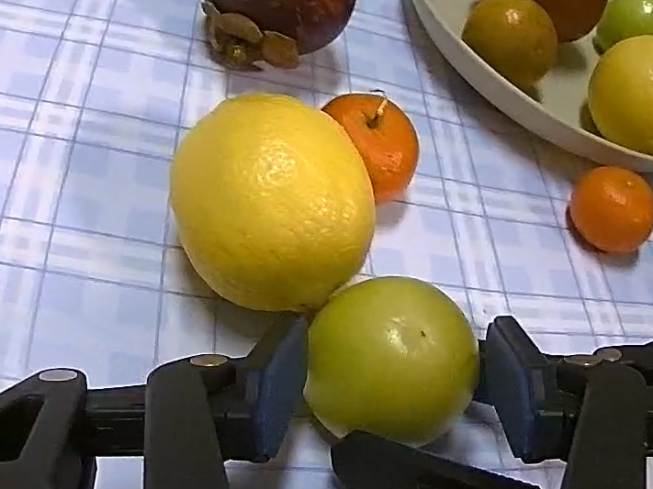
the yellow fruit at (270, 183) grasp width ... 53 mm
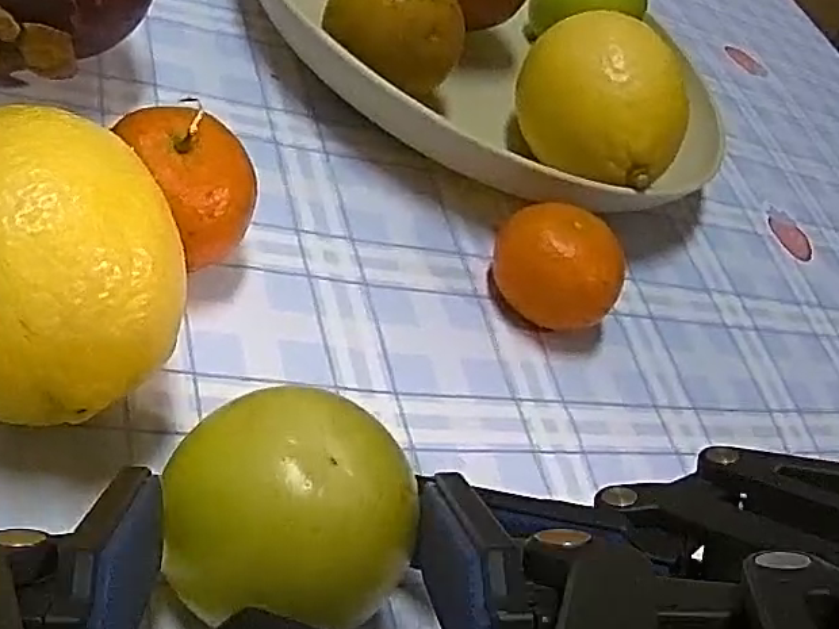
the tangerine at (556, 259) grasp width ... 37 mm
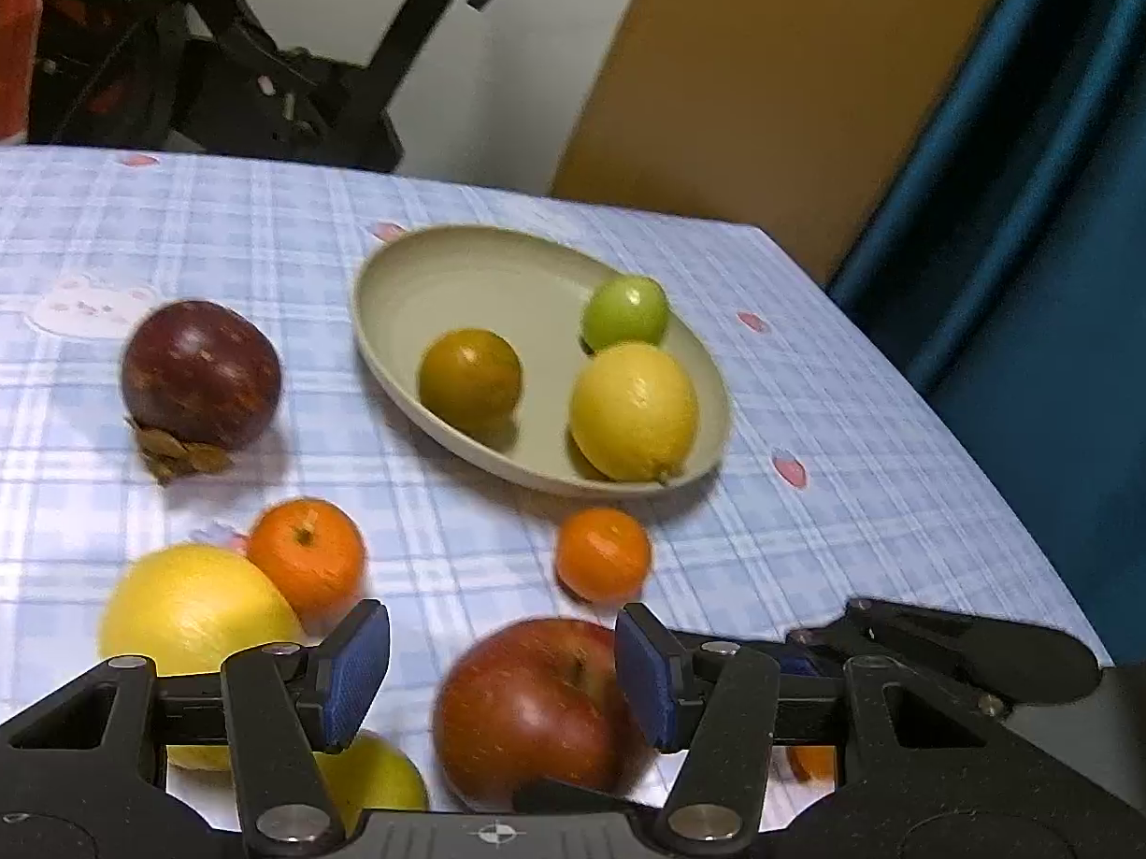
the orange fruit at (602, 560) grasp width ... 36 mm
